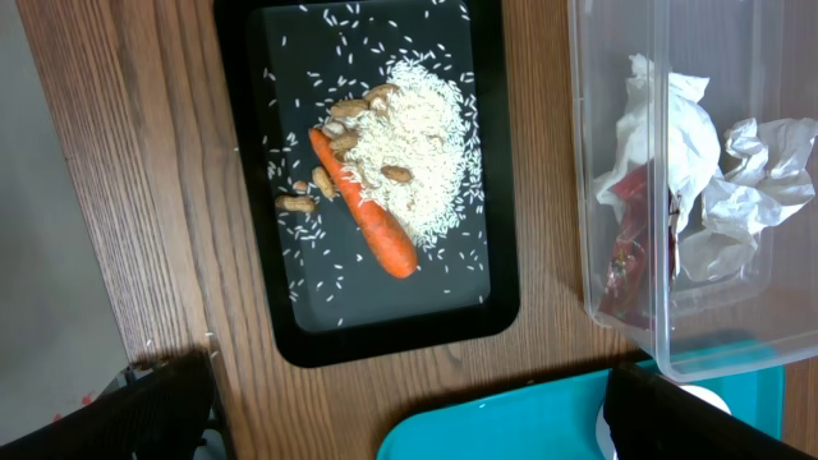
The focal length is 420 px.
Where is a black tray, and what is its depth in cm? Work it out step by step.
Location: (455, 302)
Endpoints: (247, 184), (510, 165)
Apparent size = √((510 - 247)² + (184 - 165)²) = 264 px
Physical size ≈ 20.4 cm
Depth = focal length × physical size / apparent size = 420 × 20.4 / 264 = 32.5 cm
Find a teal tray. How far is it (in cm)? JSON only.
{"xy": [532, 422], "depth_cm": 39.0}
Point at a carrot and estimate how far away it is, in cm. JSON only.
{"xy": [390, 244], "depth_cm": 31.2}
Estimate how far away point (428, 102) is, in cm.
31.5
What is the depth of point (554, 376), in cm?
38.7
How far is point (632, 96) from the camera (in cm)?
30.7
